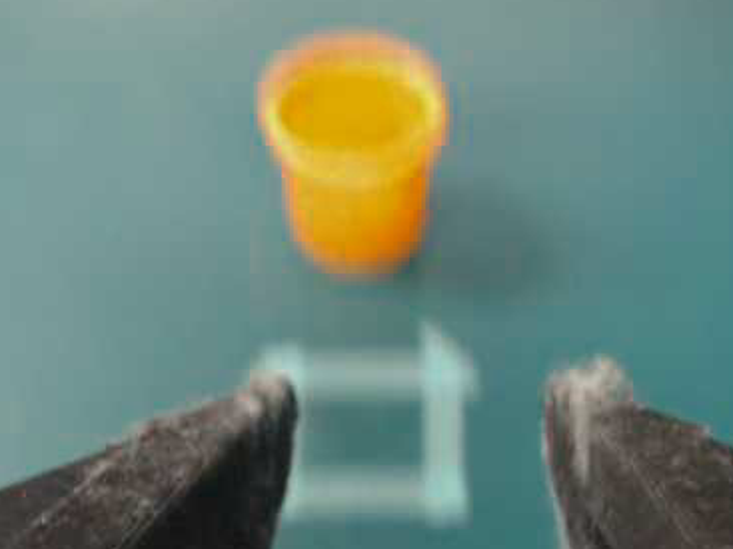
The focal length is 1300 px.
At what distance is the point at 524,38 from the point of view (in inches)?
22.18

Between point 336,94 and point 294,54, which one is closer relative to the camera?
point 336,94

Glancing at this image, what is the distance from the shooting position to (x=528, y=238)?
0.49 m

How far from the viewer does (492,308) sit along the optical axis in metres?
0.47

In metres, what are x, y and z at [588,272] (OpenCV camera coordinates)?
(0.082, -0.001, 0.480)

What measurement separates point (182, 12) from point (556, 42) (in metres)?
0.16

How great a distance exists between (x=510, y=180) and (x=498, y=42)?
8.1cm

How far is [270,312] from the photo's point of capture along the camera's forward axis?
1.539 ft

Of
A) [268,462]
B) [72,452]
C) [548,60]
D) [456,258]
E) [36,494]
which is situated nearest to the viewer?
[36,494]

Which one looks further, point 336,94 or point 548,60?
point 548,60

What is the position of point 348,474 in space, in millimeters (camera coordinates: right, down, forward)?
(-6, 66, 427)

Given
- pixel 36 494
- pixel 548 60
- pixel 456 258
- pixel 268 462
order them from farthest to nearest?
pixel 548 60, pixel 456 258, pixel 268 462, pixel 36 494

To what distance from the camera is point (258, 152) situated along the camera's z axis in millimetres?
520

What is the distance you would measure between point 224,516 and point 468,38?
46.8 centimetres

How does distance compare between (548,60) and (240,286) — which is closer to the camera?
(240,286)

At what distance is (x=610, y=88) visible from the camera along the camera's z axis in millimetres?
543

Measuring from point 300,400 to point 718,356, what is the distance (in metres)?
0.15

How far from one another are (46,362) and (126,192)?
3.21 inches

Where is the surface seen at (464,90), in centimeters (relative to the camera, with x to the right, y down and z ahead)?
(4.1, -7.6, 54.2)

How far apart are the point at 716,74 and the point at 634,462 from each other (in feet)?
1.50

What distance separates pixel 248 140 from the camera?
1.721ft

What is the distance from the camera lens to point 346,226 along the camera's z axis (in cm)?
45.9

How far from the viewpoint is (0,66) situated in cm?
55.3
